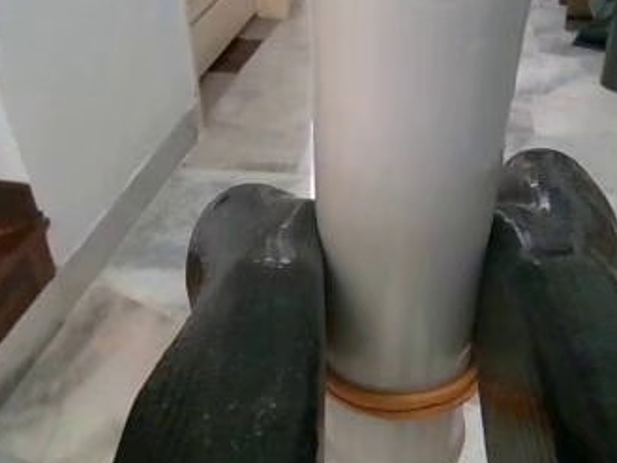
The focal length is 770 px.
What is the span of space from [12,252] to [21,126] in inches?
6.62

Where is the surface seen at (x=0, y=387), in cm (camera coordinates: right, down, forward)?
(-40.6, 20.4, 104.5)

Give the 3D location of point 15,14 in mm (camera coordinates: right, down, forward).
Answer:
(-376, -281, 986)

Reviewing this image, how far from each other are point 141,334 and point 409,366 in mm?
1109

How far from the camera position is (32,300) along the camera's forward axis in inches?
43.16

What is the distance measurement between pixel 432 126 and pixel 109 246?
1267 mm

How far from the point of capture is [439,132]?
72 mm

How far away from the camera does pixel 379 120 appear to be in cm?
7.2

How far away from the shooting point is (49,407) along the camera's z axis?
41.52 inches

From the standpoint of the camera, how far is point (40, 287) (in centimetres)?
110.9

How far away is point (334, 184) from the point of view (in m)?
0.081

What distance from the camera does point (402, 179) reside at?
0.076 meters

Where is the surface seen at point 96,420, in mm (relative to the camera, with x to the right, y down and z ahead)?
(-277, 246, 1034)

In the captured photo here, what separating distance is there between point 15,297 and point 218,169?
555mm

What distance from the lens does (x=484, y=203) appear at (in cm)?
8.2

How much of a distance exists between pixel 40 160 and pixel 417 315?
1065 millimetres

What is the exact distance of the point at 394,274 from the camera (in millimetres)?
83

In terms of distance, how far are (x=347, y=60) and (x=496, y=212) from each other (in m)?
0.031
